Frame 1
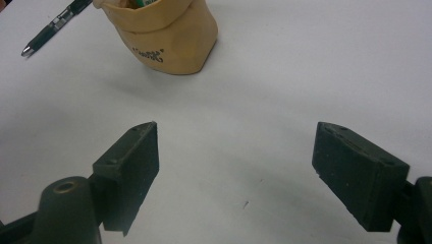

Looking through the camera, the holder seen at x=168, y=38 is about 16 cm away.
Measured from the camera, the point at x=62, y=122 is 23 cm away.
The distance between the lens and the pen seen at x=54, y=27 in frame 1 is 30 cm.
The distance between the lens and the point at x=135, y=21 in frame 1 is 15 cm.
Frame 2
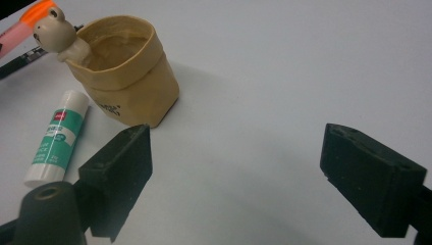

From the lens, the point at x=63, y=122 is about 20 cm away.
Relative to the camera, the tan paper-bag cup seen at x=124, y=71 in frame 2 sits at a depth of 16 cm.
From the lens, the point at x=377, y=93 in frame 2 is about 20 cm away.
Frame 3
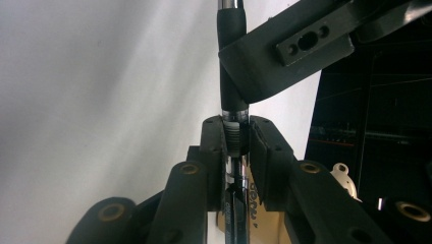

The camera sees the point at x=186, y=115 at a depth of 15 cm.
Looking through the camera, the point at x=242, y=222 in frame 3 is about 9 cm away.
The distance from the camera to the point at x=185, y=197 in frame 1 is 16 cm.
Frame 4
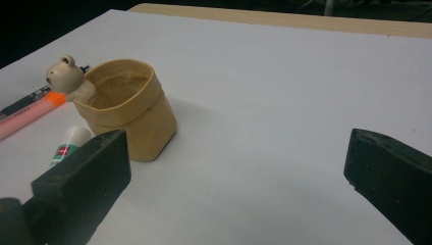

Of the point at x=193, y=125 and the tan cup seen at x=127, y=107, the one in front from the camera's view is the tan cup seen at x=127, y=107.
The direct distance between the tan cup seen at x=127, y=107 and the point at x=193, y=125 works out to 9 cm.
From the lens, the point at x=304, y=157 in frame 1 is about 15 cm away.
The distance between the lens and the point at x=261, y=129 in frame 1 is 16 cm.
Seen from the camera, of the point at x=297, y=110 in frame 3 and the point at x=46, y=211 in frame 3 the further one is the point at x=297, y=110 in frame 3.
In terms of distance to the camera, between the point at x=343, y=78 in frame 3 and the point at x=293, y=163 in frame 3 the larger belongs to the point at x=343, y=78 in frame 3.
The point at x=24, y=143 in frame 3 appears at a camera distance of 8 cm.
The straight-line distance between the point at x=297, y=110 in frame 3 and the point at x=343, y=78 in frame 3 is 116 cm.
